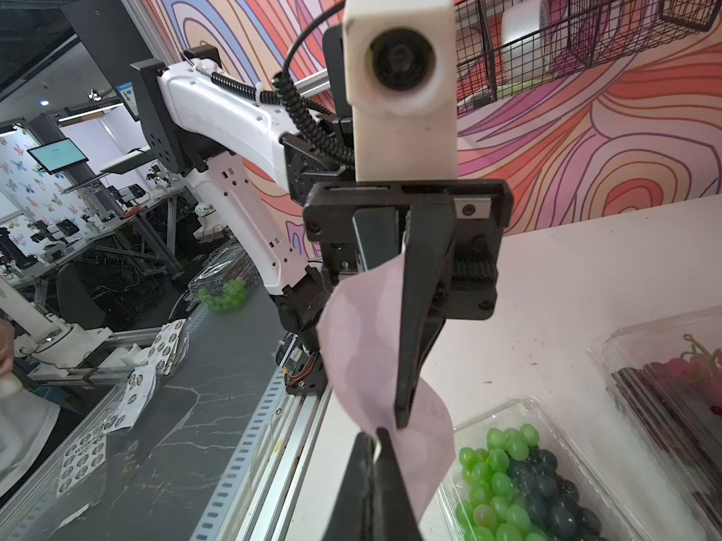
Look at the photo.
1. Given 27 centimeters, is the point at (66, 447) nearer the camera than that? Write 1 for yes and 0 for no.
0
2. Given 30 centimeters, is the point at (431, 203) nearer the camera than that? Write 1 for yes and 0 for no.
1
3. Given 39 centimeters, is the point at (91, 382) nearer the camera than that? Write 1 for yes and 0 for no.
0
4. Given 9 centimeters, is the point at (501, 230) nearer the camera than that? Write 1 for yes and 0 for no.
0
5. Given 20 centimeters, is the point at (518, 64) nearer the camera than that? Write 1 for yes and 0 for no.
0
